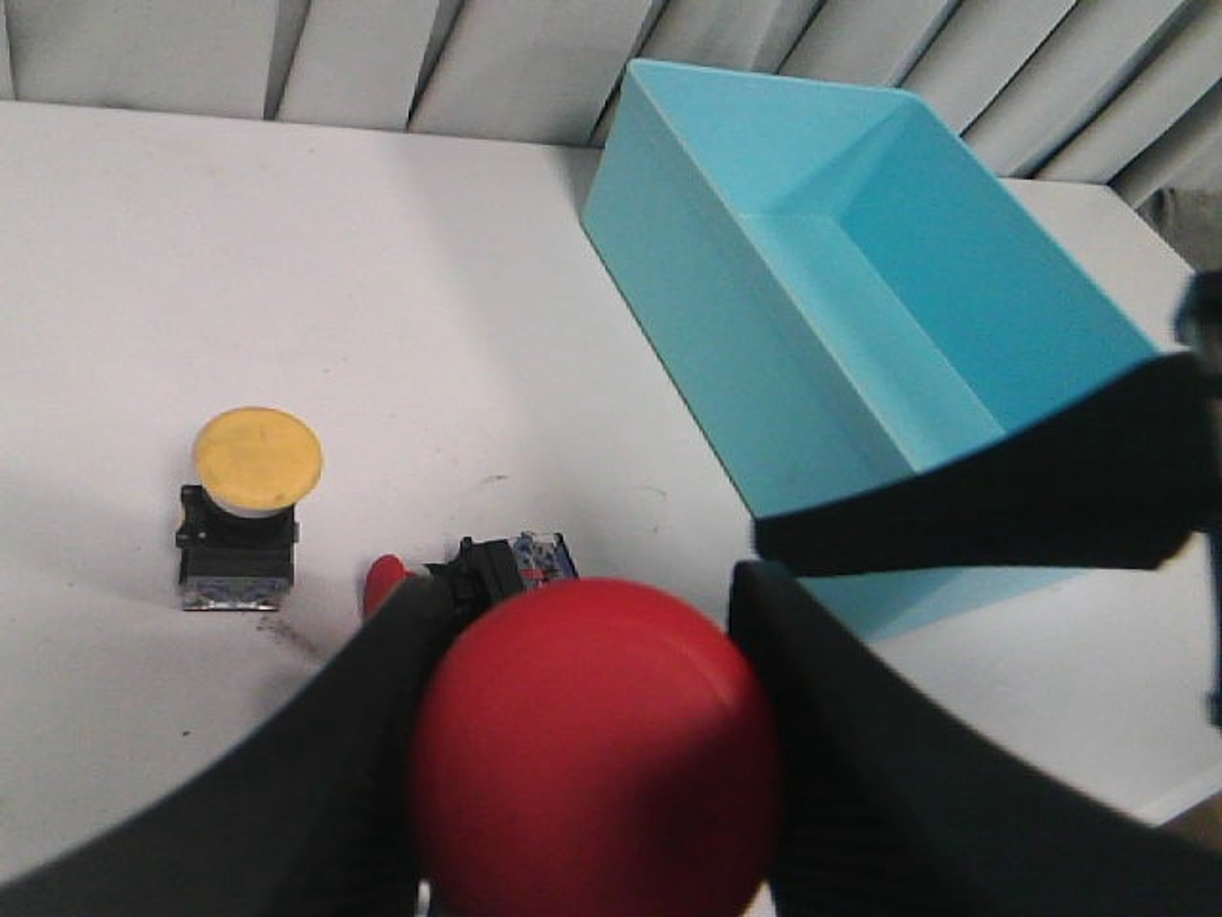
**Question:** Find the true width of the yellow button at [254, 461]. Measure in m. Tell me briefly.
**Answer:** Close to 0.035m.

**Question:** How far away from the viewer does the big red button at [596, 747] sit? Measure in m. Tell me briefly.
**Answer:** 0.091m from the camera.

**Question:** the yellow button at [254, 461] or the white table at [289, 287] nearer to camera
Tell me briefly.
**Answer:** The yellow button is in front.

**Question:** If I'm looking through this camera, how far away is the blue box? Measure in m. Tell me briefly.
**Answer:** 0.579m or so.

